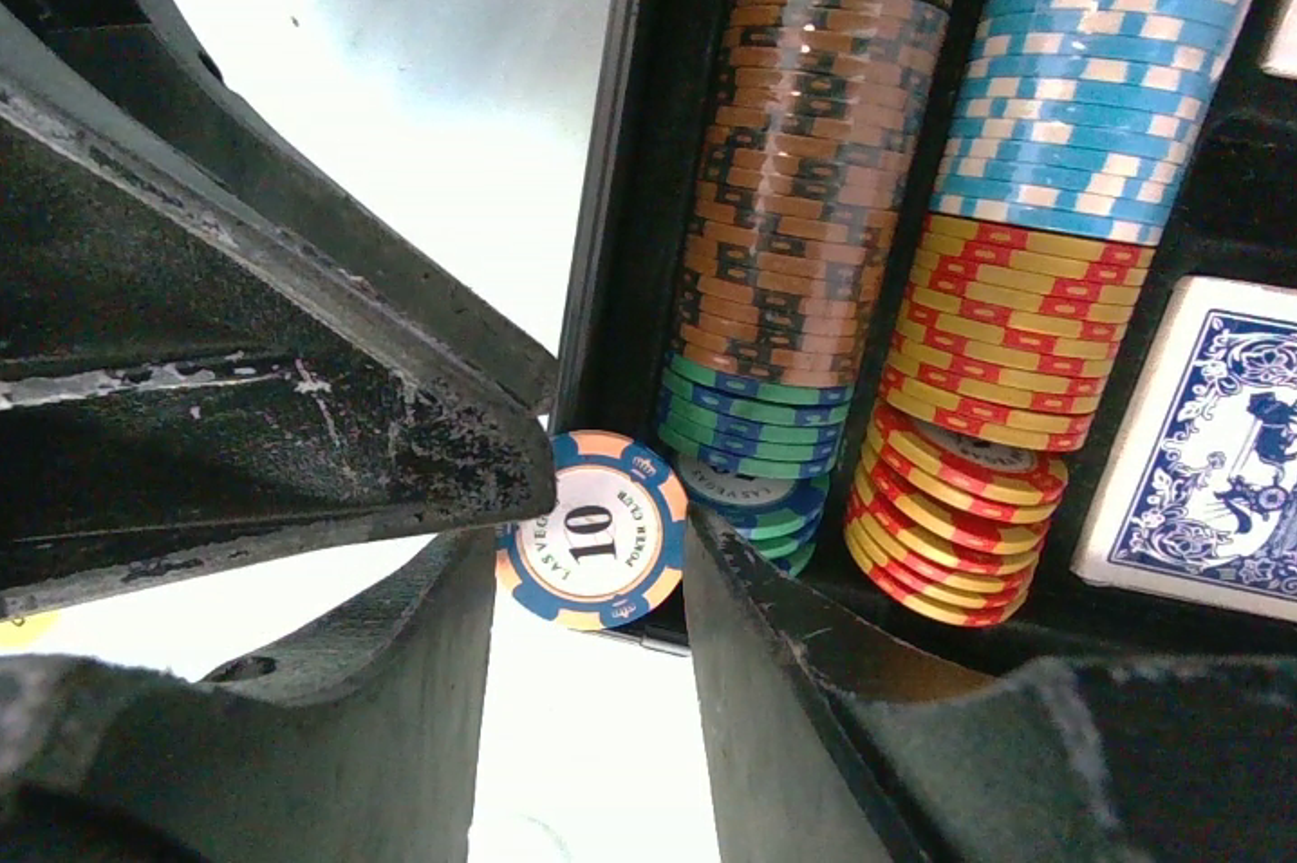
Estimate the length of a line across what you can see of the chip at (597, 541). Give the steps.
Real span ≈ 3.9 cm
Endpoints: (552, 619), (651, 451)
Apparent span = √((651 - 552)² + (619 - 451)²) = 195 px
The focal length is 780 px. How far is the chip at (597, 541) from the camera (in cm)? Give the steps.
Distance = focal length × real span / apparent span = 780 × 3.9 / 195 = 15.6 cm
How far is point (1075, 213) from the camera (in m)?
0.13
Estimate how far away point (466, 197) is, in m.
0.19
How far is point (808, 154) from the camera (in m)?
0.13
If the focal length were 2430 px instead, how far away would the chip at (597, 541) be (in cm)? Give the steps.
Distance = focal length × real span / apparent span = 2430 × 3.9 / 195 = 48.6 cm
